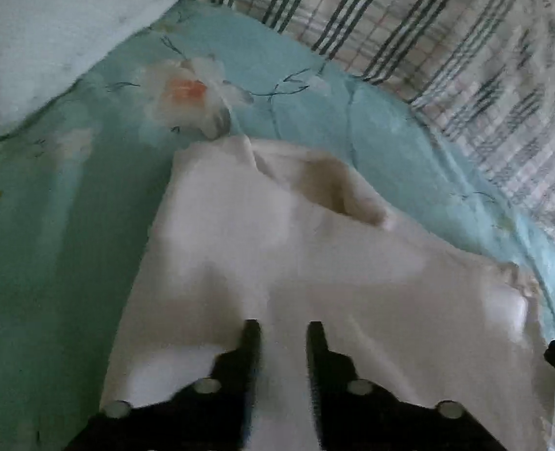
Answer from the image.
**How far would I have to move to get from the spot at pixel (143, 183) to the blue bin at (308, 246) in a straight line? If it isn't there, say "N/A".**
N/A

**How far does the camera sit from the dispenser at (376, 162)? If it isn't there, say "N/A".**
N/A

